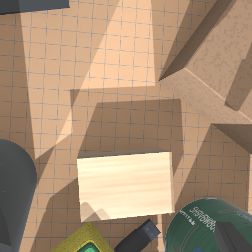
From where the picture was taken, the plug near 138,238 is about 187 millimetres away.
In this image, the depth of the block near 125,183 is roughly 168 millimetres.
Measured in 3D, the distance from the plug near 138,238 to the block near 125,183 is 46 millimetres.
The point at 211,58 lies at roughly 147 millimetres from the camera.
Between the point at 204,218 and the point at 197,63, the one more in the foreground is the point at 197,63.
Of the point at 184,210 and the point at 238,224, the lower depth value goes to the point at 238,224.
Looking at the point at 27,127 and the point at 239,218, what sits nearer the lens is the point at 239,218.
